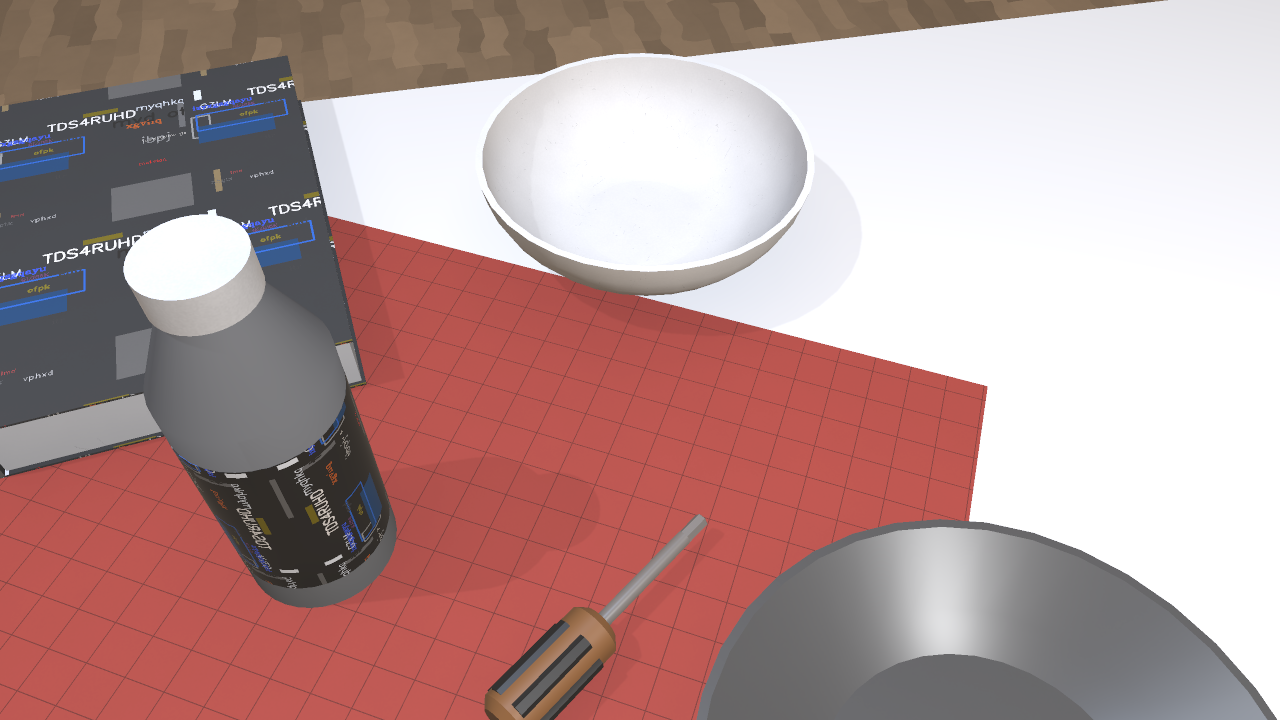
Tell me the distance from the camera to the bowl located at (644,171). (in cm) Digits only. 47.7
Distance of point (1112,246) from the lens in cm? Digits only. 45.7
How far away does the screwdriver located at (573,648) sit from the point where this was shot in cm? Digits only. 30.6
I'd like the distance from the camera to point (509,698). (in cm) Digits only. 29.7
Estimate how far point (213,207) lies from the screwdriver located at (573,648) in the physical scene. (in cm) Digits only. 25.3
